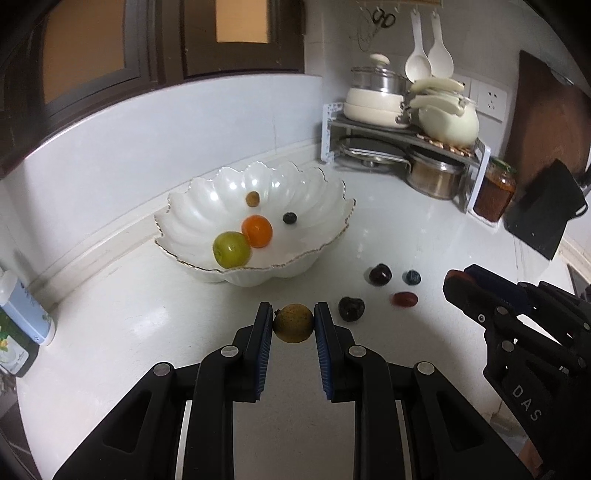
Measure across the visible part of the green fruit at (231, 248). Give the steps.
Physical size ≈ 4.6 cm
Edges: (213, 252), (249, 246)
Size in the image = √((249 - 213)² + (252 - 246)²) = 36 px
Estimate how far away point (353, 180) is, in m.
0.510
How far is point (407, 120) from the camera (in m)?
0.423
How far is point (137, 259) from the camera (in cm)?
31.9
